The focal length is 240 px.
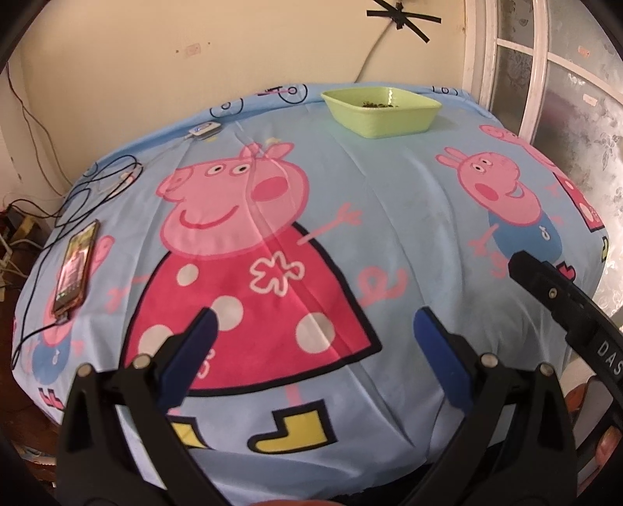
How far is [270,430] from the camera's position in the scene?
4.38 inches

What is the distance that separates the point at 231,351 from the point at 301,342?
5.0 cm

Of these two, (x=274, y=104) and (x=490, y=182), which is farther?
(x=274, y=104)

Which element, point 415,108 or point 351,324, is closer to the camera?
point 351,324

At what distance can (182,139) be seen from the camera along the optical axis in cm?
43.8

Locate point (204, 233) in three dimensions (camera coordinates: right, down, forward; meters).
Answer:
(-0.110, -0.013, 0.223)

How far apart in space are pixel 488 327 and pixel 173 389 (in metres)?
0.198

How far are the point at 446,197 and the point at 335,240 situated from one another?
0.446 ft

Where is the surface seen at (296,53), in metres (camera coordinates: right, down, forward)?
(-0.042, -0.448, 0.423)

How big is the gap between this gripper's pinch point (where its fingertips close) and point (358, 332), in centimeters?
4.0

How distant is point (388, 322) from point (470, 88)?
2.554 feet

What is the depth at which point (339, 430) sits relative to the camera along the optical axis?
0.110 metres

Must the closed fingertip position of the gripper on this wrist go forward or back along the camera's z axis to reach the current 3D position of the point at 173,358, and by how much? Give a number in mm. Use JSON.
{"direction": "back", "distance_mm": 63}

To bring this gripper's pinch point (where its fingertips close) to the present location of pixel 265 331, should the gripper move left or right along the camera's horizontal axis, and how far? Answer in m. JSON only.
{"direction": "left", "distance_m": 0.033}

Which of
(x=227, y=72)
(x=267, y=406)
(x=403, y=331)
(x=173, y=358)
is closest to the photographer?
(x=173, y=358)

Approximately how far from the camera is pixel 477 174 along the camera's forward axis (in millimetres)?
255

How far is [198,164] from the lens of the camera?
0.335m

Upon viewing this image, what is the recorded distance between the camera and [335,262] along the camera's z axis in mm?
187

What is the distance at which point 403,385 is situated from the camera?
0.402 ft

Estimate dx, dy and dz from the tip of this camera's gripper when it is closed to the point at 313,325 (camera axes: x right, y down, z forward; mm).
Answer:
(0, 18, 25)

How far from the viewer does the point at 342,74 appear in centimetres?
48.0

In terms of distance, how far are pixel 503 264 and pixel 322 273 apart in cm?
16.9

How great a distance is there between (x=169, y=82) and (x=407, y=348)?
651mm

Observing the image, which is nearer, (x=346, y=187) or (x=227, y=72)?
(x=346, y=187)

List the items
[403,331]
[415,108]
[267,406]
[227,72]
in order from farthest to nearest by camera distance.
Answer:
[227,72] → [415,108] → [403,331] → [267,406]

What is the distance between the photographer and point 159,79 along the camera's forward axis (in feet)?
1.213

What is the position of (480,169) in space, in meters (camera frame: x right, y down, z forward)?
(0.229, -0.106, 0.262)
